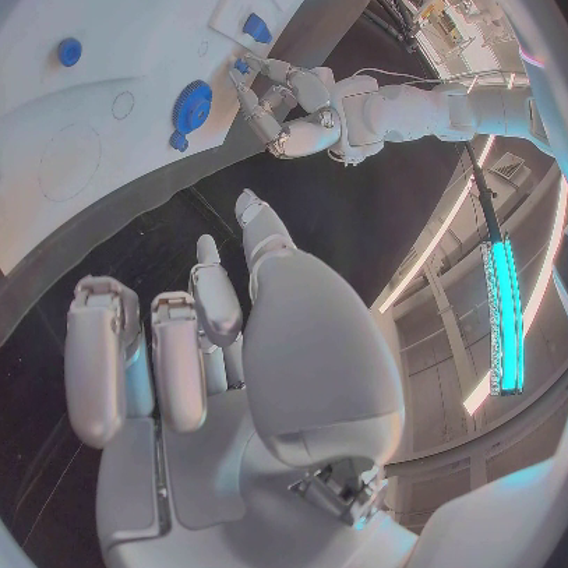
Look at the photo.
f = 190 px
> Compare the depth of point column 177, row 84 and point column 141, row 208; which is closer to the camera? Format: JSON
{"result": "point column 177, row 84"}
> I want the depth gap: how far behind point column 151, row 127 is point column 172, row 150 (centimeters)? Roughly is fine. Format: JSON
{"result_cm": 6}
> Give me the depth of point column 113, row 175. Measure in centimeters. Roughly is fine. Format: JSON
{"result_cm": 14}
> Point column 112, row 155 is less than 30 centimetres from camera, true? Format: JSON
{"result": true}
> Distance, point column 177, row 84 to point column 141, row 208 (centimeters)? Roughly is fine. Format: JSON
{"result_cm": 17}
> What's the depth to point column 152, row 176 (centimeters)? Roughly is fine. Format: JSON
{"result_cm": 21}
